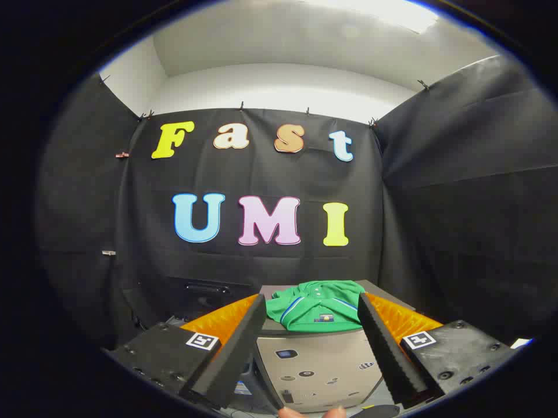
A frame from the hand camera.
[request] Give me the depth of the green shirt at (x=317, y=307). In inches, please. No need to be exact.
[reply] 13
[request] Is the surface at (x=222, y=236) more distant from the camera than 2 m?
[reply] no
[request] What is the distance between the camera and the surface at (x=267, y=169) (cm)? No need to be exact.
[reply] 114
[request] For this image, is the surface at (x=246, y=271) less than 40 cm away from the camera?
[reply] no
